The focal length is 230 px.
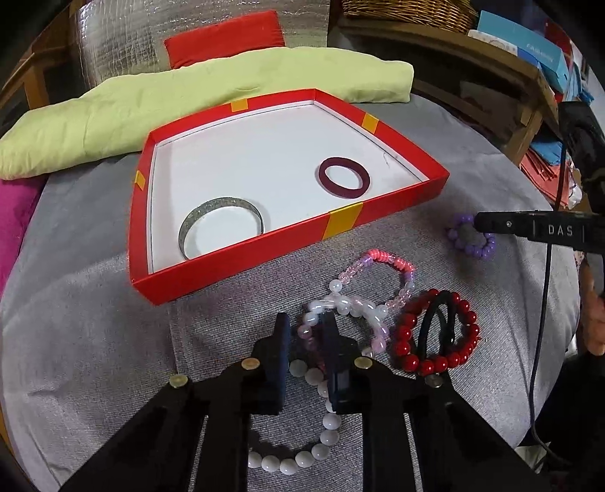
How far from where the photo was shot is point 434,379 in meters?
0.064

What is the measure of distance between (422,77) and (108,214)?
1059 mm

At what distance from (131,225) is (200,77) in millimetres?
294

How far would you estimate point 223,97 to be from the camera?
0.268 m

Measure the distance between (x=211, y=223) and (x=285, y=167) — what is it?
0.088 m

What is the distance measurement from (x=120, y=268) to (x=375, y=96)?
48.1 cm

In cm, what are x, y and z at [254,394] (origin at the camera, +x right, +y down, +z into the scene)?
(-1.6, 4.6, 6.8)

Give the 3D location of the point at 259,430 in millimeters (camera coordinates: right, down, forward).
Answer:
(-22, 87, 94)

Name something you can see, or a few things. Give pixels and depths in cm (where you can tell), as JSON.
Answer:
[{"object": "green cushion", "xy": [189, 98], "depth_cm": 24.8}, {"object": "red box", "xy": [242, 257], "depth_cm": 13.2}, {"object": "black cable", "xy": [545, 303]}, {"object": "silver bangle", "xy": [189, 223]}, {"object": "red bead bracelet", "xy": [407, 341]}, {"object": "white bead bracelet", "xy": [325, 443]}]

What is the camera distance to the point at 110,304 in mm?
128

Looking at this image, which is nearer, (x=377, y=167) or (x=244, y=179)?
(x=244, y=179)

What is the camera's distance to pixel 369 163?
0.216 metres

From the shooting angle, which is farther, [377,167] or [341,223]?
[377,167]

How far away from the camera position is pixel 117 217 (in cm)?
18.1

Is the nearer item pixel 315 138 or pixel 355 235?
pixel 355 235

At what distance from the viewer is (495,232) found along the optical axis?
0.152 m

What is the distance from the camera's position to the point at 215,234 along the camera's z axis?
15.8cm

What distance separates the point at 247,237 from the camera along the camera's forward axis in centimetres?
15.5
